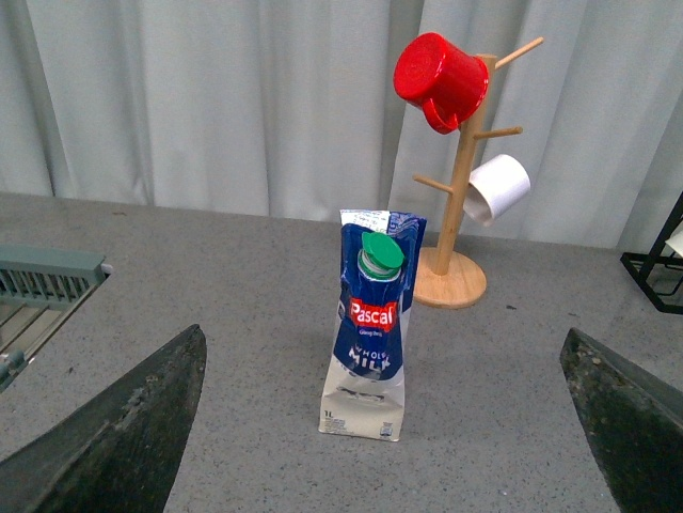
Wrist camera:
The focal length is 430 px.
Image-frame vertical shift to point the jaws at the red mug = Up
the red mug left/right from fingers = 8 cm to the right
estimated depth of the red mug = 40 cm
